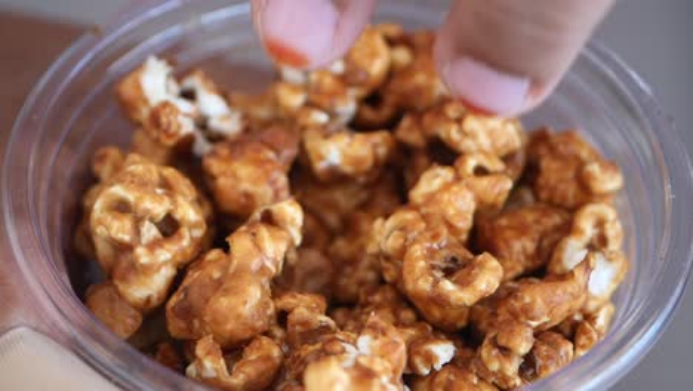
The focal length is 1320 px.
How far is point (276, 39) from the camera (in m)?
0.214
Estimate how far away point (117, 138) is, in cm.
26.2
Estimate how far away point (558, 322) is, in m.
0.220
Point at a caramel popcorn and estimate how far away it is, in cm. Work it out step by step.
Pixel: (144, 227)
Edges: (135, 154), (151, 308)
Span in pixels = sqrt((151 - 135)^2 + (308 - 154)^2) = 155 px
Real span ≈ 2.6 cm
Depth = focal length * real span / span in pixels = 1320 * 2.6 / 155 = 22.1 cm
